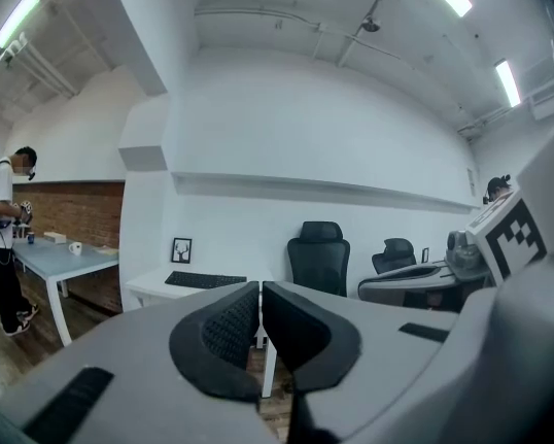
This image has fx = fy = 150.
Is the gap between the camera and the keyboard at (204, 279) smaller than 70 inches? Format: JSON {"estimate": true}
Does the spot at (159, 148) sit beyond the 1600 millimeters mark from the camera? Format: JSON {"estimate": false}
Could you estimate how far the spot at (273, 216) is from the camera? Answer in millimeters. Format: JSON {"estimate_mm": 1308}
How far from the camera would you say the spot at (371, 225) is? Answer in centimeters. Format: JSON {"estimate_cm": 150.8}
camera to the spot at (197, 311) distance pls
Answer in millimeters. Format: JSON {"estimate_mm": 65}
